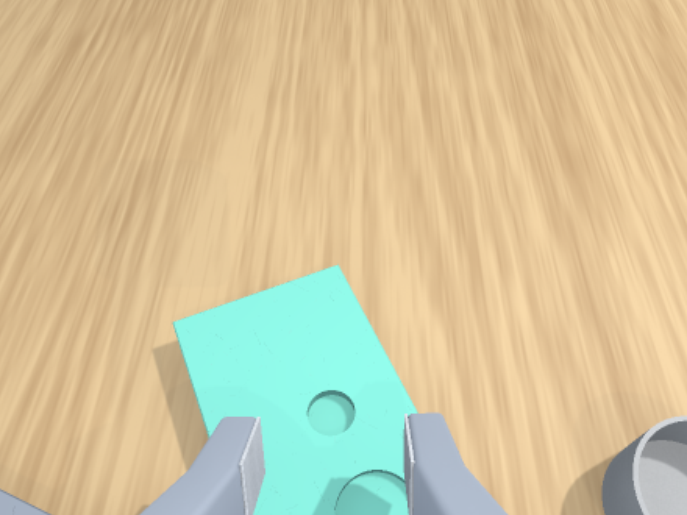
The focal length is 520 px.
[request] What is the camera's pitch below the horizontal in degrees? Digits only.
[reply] 52
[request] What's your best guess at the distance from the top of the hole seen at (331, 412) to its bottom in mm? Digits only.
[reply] 4
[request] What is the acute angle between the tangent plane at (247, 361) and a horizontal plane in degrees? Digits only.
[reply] 0
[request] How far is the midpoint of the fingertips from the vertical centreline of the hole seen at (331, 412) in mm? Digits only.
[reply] 17
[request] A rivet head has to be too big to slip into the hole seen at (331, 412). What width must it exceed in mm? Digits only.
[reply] 16
